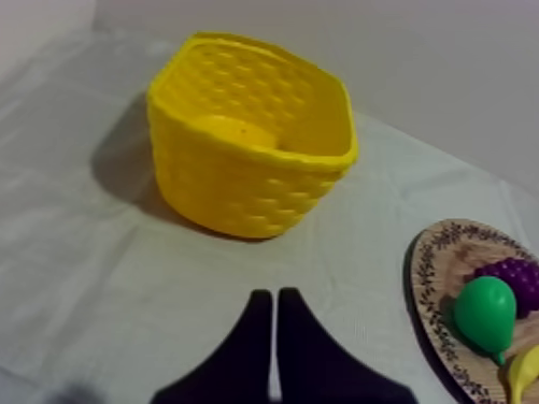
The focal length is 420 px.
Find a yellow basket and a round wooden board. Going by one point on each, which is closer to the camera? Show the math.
Yellow basket: pixel (233, 171), depth ≈ 32.2 cm
Round wooden board: pixel (459, 244), depth ≈ 48.7 cm
Comparison: 32.2 < 48.7
Closer to the camera: yellow basket
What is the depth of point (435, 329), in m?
0.366
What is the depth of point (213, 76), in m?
0.483
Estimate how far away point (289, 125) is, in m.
0.524
